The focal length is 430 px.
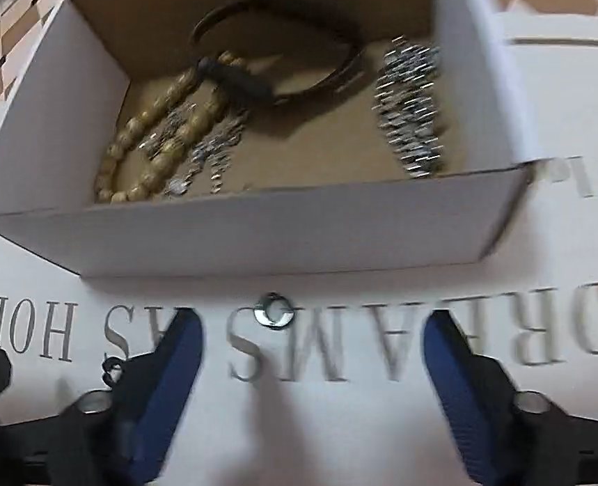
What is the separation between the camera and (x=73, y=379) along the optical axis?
6.63 inches

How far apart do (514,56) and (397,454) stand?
0.182m

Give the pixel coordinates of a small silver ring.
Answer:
(272,310)

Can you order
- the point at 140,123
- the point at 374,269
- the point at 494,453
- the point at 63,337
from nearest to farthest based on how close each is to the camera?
the point at 494,453 < the point at 374,269 < the point at 63,337 < the point at 140,123

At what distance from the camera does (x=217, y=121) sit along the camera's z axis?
0.635 ft

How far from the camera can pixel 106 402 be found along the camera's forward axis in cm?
7.9

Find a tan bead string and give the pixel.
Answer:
[149,145]

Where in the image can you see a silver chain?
[410, 113]

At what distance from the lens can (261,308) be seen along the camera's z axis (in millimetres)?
161

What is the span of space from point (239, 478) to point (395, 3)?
0.207 meters

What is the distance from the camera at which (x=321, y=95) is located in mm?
185

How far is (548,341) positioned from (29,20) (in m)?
0.443

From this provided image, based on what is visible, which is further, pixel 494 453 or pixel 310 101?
pixel 310 101

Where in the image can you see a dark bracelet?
(316,40)

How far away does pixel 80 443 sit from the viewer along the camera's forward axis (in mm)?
67

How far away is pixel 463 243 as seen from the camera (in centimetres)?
13.0

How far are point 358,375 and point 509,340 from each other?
5.5 centimetres

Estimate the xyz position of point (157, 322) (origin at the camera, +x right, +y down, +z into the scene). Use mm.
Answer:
(-58, 33, 169)

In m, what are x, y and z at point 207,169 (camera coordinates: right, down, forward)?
(-0.041, -0.032, 0.186)

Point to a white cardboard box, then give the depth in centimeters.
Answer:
(260, 232), 12.2 centimeters

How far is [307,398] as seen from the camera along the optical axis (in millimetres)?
146

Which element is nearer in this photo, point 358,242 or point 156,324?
point 358,242
